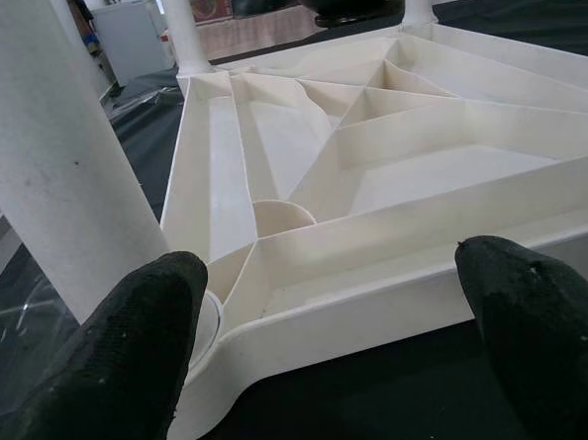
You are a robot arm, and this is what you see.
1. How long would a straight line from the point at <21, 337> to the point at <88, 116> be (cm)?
18.4
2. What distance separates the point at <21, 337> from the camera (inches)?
9.0
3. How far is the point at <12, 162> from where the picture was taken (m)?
0.097
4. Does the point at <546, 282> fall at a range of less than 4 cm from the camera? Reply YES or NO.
NO.
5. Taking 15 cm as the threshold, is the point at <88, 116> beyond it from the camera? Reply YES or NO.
NO.
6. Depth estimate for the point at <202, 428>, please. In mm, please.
165
